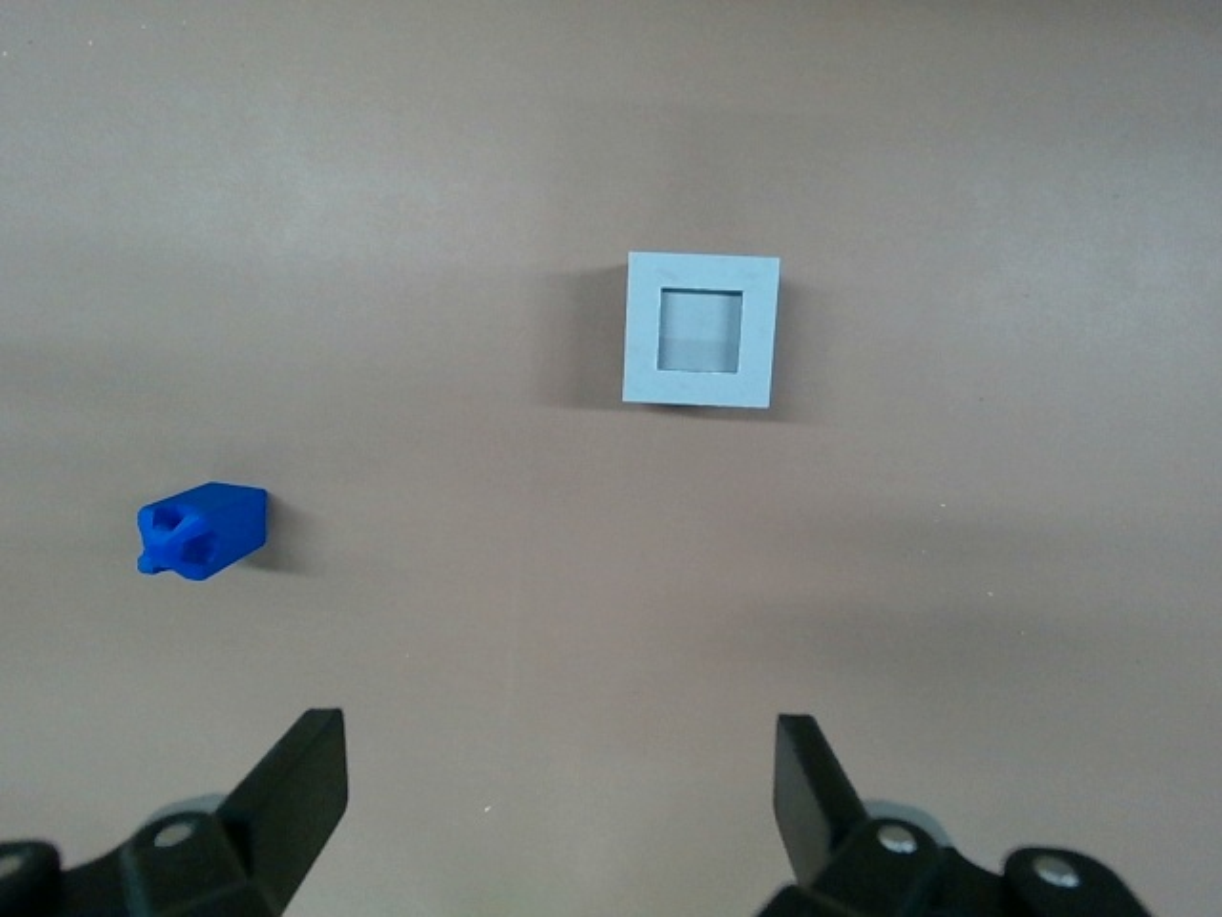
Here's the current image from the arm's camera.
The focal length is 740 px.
The physical width of the block comes out to 4 in.
A grasp on the cube requires a jaw opening of about 3 in.
